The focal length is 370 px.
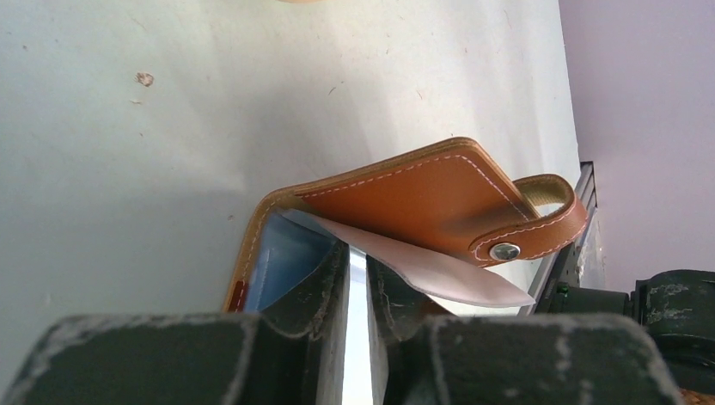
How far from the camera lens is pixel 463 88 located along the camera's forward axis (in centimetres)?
25.1

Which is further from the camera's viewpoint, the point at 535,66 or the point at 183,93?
the point at 535,66

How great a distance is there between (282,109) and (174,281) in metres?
0.070

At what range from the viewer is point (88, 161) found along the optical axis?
0.092m

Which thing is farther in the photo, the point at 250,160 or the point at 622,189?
the point at 622,189

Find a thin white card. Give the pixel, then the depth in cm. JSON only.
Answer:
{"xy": [357, 340], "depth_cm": 16.8}

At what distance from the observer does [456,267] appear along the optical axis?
133 mm

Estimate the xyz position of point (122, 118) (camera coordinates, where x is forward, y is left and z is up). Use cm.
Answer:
(9.8, 6.3, 2.2)

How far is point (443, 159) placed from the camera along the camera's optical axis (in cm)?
9.0

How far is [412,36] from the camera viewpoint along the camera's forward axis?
20.6cm

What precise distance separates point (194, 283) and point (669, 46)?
24.50 inches

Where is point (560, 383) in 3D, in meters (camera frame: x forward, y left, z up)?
(0.030, -0.017, -0.015)

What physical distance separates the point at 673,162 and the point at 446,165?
61.5 centimetres

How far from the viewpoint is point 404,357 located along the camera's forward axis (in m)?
0.045

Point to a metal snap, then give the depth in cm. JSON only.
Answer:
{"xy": [505, 251], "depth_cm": 12.2}

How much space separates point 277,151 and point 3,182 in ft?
0.243

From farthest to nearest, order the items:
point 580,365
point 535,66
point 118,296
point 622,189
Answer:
point 622,189 → point 535,66 → point 118,296 → point 580,365

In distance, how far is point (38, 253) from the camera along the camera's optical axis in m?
0.085

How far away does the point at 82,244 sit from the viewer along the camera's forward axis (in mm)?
91
